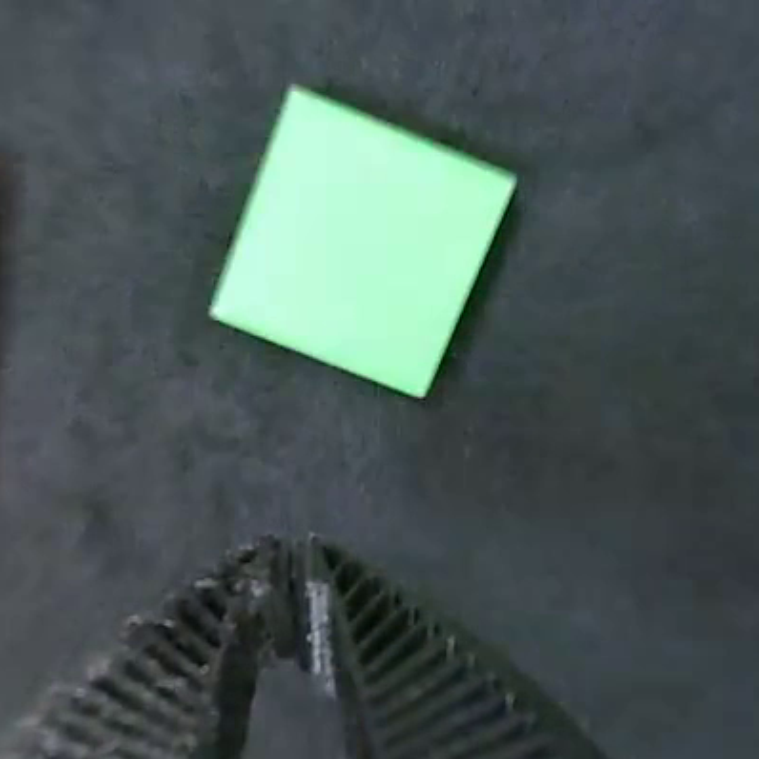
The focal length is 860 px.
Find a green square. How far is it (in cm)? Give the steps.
Pixel: (361, 237)
Edge pixels: (313, 360), (405, 129)
Apparent span = √((405 - 313)² + (360 - 129)²) = 249 px
True span ≈ 3.7 cm
Depth = focal length × true span / apparent span = 860 × 3.7 / 249 = 12.8 cm
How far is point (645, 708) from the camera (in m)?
0.17
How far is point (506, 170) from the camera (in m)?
0.14
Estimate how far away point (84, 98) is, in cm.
13.5
